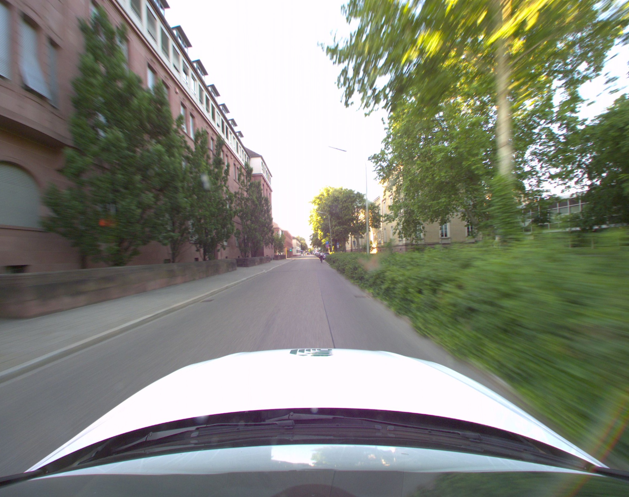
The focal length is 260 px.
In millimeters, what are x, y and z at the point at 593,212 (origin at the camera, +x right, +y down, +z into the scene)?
(37762, -4836, 36085)

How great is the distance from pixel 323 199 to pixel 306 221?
1273 centimetres

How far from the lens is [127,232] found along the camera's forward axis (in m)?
9.69

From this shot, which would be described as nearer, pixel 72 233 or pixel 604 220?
pixel 72 233

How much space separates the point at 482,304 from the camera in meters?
3.83

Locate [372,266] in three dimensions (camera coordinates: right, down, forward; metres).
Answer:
(2.35, 0.72, 10.53)

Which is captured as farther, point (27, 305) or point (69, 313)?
point (69, 313)

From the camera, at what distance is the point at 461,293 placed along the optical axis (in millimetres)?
4394

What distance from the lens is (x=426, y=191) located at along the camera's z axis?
29.9 m

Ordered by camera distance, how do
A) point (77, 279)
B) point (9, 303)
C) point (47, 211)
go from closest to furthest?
point (9, 303), point (77, 279), point (47, 211)

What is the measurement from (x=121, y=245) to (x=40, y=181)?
136 inches

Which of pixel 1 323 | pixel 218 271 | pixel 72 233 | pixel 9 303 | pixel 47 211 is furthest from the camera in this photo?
pixel 218 271

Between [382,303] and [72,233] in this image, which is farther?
[72,233]

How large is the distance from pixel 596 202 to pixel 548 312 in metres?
49.6

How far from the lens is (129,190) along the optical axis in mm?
9778

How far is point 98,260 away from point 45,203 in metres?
2.40

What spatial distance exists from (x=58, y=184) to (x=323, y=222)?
5774cm

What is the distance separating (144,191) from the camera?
10161mm

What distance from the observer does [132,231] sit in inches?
383

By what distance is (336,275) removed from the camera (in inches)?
680

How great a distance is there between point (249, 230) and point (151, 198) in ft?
86.4

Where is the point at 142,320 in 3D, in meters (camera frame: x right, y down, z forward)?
(-4.26, 1.77, 6.27)

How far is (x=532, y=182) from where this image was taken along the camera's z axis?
1016 inches
